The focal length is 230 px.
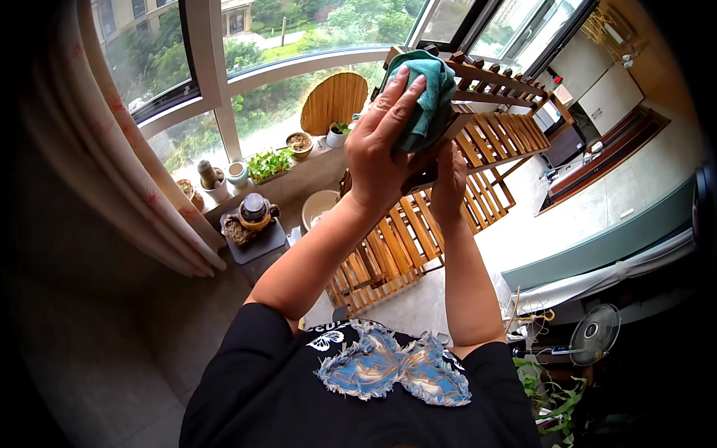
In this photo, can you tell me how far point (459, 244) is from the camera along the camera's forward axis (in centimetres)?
30.9

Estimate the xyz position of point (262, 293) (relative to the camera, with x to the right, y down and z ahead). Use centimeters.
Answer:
(-13.7, 10.1, 30.6)

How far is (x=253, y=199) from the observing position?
0.86m

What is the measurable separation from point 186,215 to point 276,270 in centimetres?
87.5

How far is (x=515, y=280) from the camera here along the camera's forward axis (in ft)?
5.88

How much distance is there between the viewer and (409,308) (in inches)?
60.24

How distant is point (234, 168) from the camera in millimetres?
1018

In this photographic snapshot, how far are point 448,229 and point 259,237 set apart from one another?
909mm

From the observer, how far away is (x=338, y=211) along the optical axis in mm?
296

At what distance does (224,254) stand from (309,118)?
0.95m

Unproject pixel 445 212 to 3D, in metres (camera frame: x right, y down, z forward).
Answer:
(0.118, -0.015, 0.304)

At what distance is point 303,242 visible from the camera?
1.004ft

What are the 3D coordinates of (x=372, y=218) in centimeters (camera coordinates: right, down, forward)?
(1.7, -0.7, 28.6)

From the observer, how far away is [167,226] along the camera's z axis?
27.87 inches

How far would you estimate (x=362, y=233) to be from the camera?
292 mm
